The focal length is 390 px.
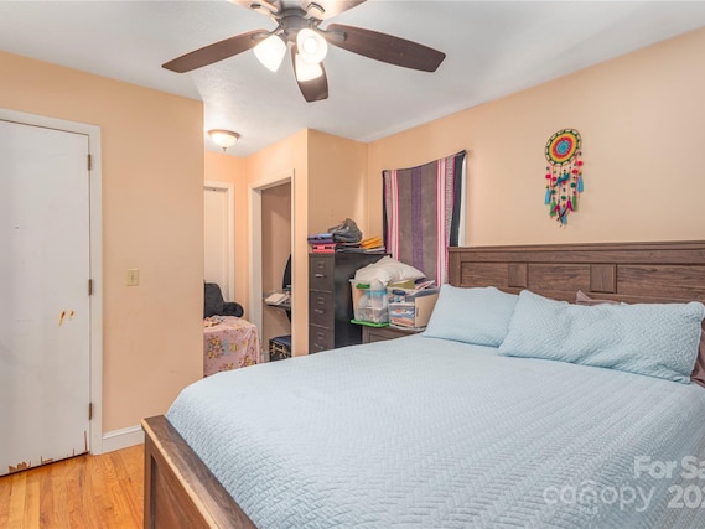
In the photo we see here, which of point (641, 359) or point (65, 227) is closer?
point (641, 359)

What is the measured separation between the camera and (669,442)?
3.99 feet

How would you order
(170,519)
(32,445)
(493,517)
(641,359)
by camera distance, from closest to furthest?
(493,517), (170,519), (641,359), (32,445)

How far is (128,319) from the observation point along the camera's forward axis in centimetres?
271

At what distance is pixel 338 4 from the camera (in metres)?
1.43

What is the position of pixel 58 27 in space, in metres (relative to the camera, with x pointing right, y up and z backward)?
(-1.50, 1.21, -2.06)

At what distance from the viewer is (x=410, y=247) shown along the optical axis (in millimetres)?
3466

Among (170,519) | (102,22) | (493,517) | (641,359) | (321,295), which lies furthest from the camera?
(321,295)

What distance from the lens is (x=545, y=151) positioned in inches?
101

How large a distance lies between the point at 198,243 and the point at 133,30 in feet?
4.65

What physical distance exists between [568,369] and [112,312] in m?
2.73

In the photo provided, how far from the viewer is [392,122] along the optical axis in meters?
3.39

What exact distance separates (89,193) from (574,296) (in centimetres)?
310

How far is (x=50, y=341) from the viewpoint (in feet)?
7.97

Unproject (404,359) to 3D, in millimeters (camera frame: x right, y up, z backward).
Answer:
(267, -485, -1979)

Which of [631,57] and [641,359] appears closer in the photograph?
[641,359]

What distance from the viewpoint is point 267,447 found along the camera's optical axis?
3.61ft

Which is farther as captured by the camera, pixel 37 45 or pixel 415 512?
pixel 37 45

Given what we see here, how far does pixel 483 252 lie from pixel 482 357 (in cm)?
107

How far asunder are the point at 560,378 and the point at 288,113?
270 cm

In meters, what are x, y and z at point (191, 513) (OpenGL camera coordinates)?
(-0.48, -0.75, -1.19)

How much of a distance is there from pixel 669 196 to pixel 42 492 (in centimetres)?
373

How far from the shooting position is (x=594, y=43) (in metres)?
2.10
